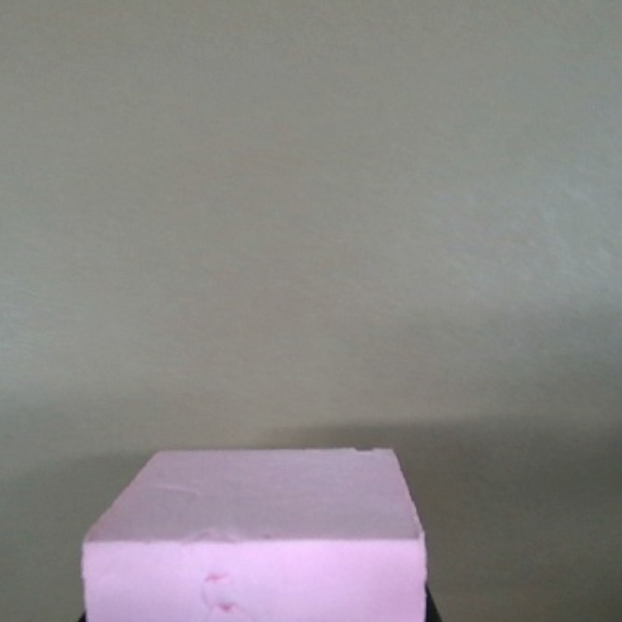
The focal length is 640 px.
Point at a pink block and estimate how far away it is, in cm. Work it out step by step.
Pixel: (254, 578)
Edges: (86, 612), (423, 612)
Size in pixels = 423 - 86 = 337 px
Actual size ≈ 6.2 cm
Depth = focal length · actual size / size in pixels = 640 · 6.2 / 337 = 11.8 cm
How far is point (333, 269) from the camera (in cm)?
23.1
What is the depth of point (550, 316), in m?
0.236
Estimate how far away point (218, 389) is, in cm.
23.4
